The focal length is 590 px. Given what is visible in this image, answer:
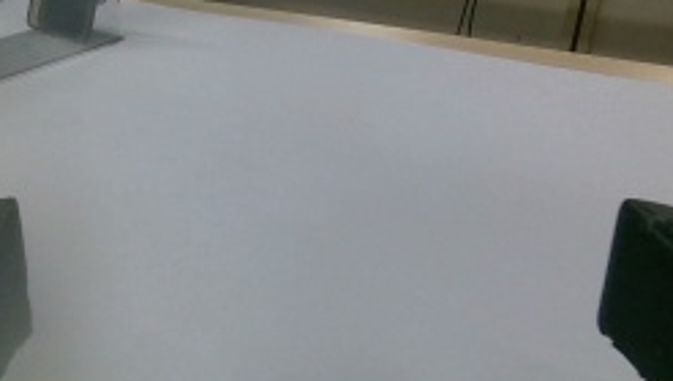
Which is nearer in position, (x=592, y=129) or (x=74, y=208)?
(x=74, y=208)

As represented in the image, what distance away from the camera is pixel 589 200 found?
0.912 ft

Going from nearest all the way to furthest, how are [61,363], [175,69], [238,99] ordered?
[61,363] → [238,99] → [175,69]

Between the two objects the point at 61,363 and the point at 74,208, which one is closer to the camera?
the point at 61,363

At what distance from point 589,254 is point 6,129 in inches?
12.32

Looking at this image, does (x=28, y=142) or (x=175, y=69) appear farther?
(x=175, y=69)

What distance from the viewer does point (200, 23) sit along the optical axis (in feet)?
1.726

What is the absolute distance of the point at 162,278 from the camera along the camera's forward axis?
0.222 meters

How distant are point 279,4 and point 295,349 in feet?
5.426

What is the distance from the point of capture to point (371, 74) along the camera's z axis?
416mm

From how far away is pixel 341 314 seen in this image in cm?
21.0

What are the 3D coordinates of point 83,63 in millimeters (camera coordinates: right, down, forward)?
(-193, -97, 429)

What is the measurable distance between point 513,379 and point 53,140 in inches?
10.44

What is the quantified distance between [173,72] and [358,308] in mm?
270

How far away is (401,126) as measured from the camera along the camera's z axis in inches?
13.51

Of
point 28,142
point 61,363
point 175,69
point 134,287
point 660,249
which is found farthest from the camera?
point 175,69

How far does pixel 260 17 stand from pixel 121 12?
5.56 inches

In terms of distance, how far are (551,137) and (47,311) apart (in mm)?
264

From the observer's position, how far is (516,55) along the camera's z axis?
1.674ft

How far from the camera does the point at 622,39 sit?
1495mm

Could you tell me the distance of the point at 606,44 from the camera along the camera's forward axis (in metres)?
1.511

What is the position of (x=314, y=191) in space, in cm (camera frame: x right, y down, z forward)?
(-1.1, 0.0, 27.9)

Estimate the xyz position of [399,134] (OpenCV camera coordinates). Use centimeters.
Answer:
(3.3, -3.1, 33.4)
